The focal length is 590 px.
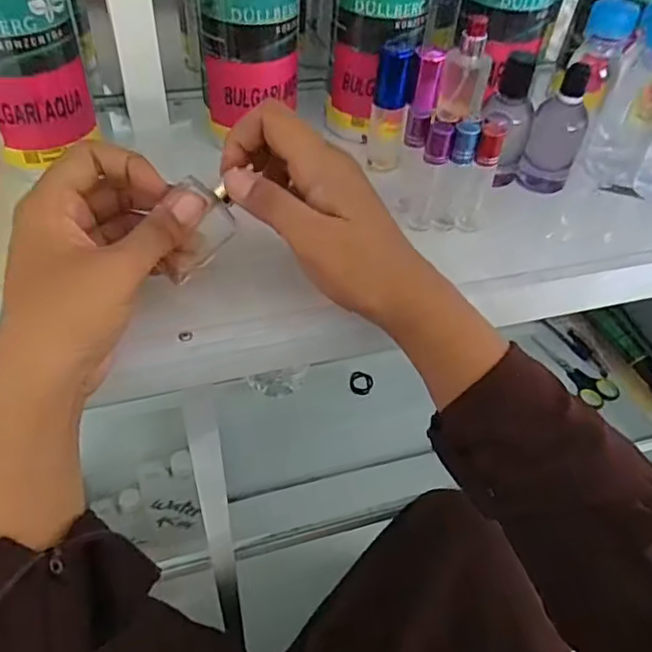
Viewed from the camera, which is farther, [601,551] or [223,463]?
[223,463]

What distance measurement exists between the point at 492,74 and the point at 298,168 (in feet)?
0.686

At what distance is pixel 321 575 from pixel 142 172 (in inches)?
27.74

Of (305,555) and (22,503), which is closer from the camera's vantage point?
(22,503)

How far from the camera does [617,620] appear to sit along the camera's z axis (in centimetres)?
27.4

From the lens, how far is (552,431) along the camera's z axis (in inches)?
11.89

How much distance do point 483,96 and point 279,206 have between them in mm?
224

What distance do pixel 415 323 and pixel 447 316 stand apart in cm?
2.1

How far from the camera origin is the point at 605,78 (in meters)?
0.438

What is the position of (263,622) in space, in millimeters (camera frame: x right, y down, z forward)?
(-86, 409, 814)

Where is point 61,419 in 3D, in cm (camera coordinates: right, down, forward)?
(-12.1, 4.3, 26.9)

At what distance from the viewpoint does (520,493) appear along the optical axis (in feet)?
1.007

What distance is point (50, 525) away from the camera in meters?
0.263

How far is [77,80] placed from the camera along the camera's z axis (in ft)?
1.273

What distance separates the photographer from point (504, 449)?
311mm

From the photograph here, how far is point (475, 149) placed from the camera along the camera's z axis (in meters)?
0.369

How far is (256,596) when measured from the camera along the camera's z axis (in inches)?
32.30

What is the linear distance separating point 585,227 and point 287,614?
64.7 cm

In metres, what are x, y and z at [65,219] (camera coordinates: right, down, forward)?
(-0.123, -0.050, 0.277)

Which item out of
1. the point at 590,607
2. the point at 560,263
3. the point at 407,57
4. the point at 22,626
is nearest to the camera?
the point at 22,626

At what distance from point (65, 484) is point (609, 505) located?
26.1 centimetres

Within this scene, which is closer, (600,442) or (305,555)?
(600,442)

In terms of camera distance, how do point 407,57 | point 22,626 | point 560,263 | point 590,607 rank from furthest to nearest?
point 560,263 → point 407,57 → point 590,607 → point 22,626
